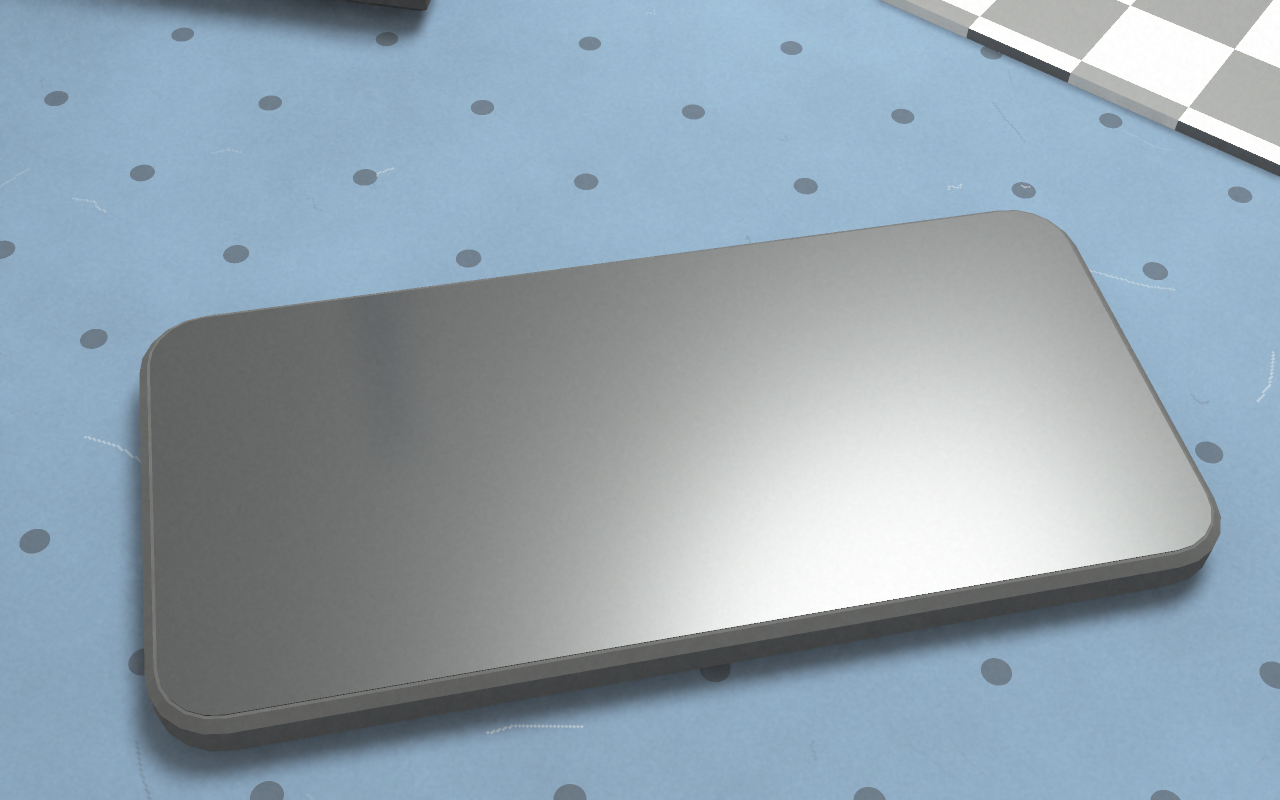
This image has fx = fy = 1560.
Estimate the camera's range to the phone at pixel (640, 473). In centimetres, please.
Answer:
roughly 24 centimeters
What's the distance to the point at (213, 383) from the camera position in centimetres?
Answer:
roughly 25 centimeters
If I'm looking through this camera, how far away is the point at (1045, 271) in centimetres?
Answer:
roughly 27 centimeters
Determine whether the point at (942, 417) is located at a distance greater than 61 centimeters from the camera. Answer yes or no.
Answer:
no
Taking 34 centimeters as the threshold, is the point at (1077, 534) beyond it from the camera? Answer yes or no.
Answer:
no
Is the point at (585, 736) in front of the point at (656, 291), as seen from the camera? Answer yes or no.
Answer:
yes
